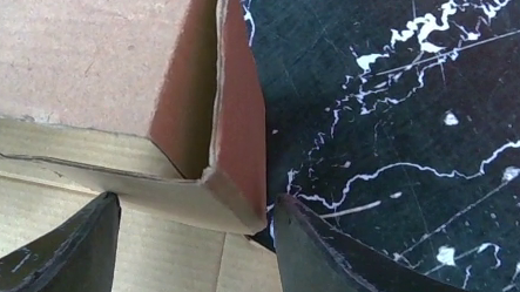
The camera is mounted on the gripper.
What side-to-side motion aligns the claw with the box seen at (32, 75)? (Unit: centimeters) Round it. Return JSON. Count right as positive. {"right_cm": -3}
